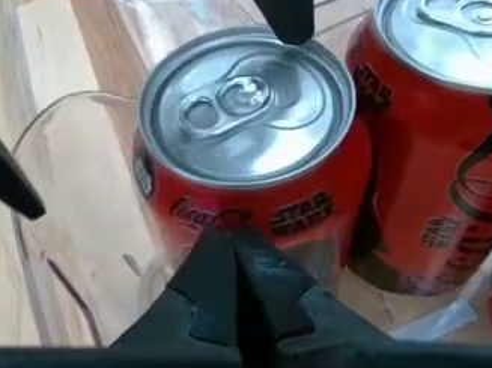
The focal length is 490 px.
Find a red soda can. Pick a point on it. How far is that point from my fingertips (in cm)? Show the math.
Where the fingertips would meet: pixel (224, 248), depth: about 10.9 cm
Red soda can: pixel (252, 146), depth: about 11.4 cm
Forward = object depth - fingertip depth = 11.4 - 10.9 = 0.5 cm
Right of the fingertips: about 0.7 cm
Down from the fingertips: about -2.3 cm
Total distance = sqrt(forward^2 + right^2 + down^2) = sqrt(0.5^2 + 0.7^2 + (-2.3)^2) = 2.5 cm
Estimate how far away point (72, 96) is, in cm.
32.3
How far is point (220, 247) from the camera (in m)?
0.092
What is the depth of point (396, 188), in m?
0.144
